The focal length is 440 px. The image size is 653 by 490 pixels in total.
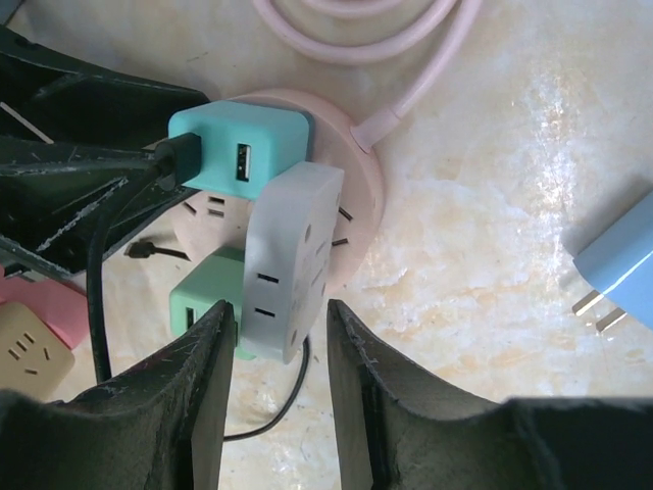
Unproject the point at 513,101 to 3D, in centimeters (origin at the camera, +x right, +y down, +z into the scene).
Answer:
(7.6, -5.9, 18.7)

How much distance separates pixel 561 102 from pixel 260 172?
0.414 ft

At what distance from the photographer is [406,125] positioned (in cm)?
20.0

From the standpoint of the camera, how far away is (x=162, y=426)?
64mm

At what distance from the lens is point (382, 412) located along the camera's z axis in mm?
70

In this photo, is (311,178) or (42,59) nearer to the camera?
(311,178)

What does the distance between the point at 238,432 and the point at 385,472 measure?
0.880ft

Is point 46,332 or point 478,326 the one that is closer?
point 478,326

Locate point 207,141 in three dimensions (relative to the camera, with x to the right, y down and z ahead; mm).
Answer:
(-40, -34, 144)

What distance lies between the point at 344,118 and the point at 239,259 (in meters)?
0.080

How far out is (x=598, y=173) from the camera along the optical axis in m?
0.189

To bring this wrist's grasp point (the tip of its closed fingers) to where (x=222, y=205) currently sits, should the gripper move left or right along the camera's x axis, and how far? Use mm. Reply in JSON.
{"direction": "left", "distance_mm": 34}

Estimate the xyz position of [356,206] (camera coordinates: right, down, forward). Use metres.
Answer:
(0.013, -0.017, 0.194)

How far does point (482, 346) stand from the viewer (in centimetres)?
23.2

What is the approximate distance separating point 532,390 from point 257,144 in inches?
7.55

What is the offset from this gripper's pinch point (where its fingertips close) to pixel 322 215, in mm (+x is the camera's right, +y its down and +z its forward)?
(14, -31, 3)

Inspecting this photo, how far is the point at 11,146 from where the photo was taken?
0.481 ft

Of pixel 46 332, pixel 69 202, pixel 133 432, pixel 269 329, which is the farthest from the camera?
pixel 46 332

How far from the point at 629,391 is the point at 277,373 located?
185 mm

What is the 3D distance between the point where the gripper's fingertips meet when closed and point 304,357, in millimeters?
122

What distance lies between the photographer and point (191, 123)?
14.3cm

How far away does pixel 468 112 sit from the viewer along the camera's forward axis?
0.631 feet

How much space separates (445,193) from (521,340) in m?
0.085

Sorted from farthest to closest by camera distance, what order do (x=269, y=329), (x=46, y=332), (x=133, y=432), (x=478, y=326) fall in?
(x=46, y=332)
(x=478, y=326)
(x=269, y=329)
(x=133, y=432)

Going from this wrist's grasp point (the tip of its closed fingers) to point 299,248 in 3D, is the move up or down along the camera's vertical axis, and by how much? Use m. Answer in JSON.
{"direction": "up", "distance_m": 0.020}

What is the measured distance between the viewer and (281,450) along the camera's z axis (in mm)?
299

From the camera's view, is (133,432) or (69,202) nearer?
(133,432)
